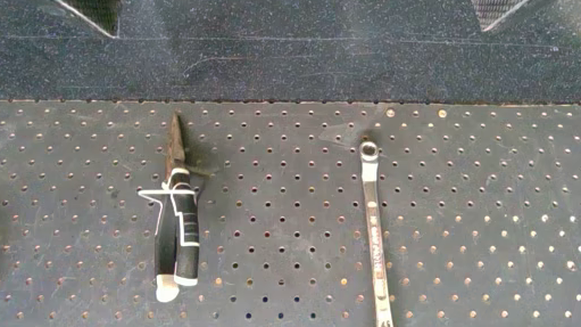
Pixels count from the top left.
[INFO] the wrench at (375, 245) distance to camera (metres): 0.309
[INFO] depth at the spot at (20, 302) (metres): 0.307
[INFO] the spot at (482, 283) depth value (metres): 0.304
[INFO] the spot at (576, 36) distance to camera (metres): 0.284
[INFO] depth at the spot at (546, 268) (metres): 0.306
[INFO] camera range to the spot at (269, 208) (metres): 0.330
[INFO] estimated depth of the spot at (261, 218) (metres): 0.327
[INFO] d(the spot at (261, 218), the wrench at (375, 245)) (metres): 0.101
